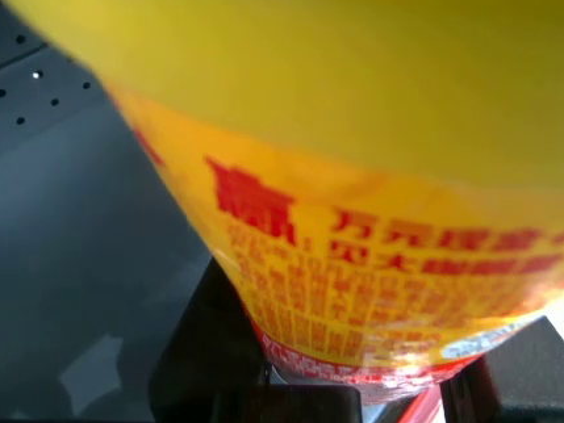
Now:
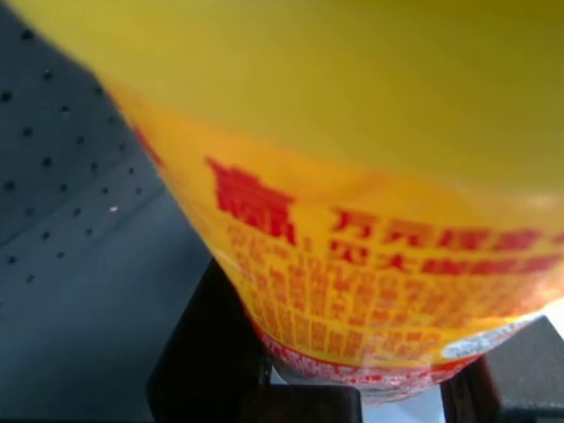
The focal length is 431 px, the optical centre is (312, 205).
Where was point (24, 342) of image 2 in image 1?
[45, 164]
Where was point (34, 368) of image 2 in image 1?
[53, 188]
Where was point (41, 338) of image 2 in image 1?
[61, 163]
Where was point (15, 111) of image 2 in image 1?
out of view
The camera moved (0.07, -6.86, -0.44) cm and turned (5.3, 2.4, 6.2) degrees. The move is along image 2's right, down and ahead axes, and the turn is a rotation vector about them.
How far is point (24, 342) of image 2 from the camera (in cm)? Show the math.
Match in image 1: (45, 164)
Lens distortion: small
Corrected for the turn = (45, 164) rotated by (-5.3, -2.4, -6.2) degrees = (19, 234)
Parallax in y = 234 − 342 = -108 px
Pixels from centre = 234 − 205 = 29 px
Depth = (focal length × move down − pixels from centre × move ahead) ÷ parallax = (431 × (-6.86) − 29 × (-0.44)) ÷ (-108) = (-2956.66 − (-12.76)) ÷ (-108) = -2943.9 ÷ (-108) = 27.3 cm
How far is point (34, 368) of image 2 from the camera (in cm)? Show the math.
Match in image 1: (53, 188)
Lens distortion: small
Corrected for the turn = (53, 188) rotated by (-5.3, -2.4, -6.2) degrees = (29, 258)
Parallax in y = 258 − 368 = -110 px
Pixels from centre = 258 − 205 = 53 px
Depth = (focal length × move down − pixels from centre × move ahead) ÷ parallax = (431 × (-6.86) − 53 × (-0.44)) ÷ (-110) = (-2956.66 − (-23.32)) ÷ (-110) = -2933.34 ÷ (-110) = 26.7 cm
